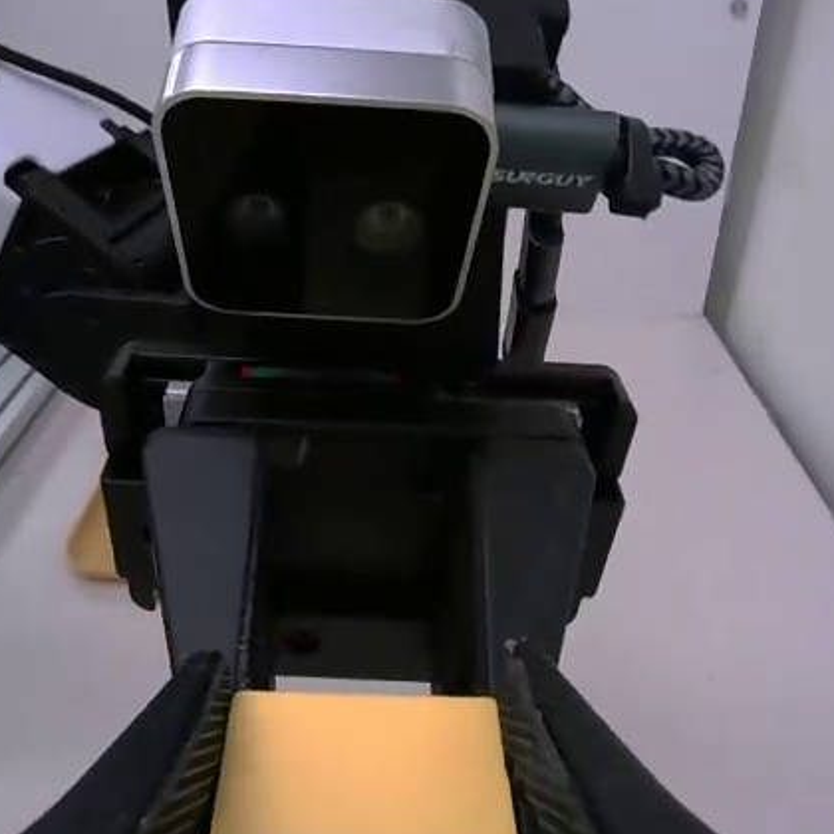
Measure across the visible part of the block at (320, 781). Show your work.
Physical size ~ 3.1 cm
Opposite edges: (219, 781), (507, 781)
Size in the image = 507 - 219 = 288 px
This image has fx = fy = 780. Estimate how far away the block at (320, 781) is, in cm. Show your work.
Depth = focal length * physical size / size in the image = 780 * 3.1 / 288 = 8.4 cm
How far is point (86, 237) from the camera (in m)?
0.21
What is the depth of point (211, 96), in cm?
9.8
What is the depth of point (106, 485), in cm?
15.8
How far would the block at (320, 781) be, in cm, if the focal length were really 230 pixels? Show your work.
Depth = focal length * physical size / size in the image = 230 * 3.1 / 288 = 2.5 cm
